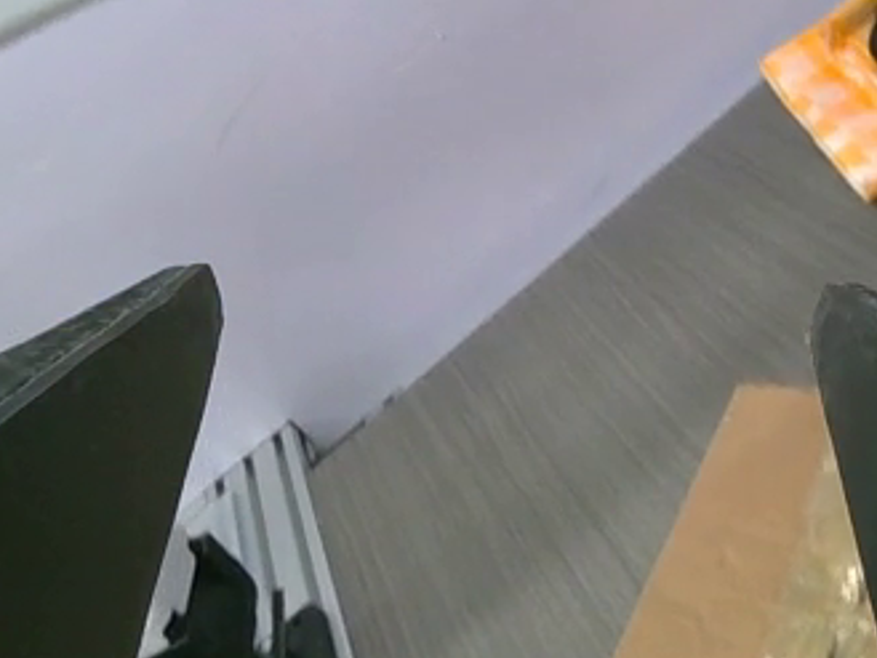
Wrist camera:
Depth estimate for the express box at [739, 614], please.
(A) 14.2 in (B) 45.6 in (C) 7.9 in (D) 25.4 in
(A)
left or right of the jaws: the express box at [739, 614]
(A) left (B) right
(B)
